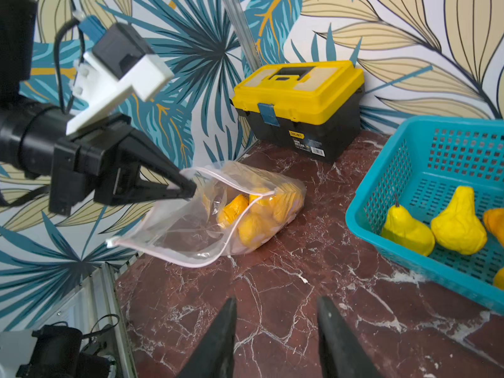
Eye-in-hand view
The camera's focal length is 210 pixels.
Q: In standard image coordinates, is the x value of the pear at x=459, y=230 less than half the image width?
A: No
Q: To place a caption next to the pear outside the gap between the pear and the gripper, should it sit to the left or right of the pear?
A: Right
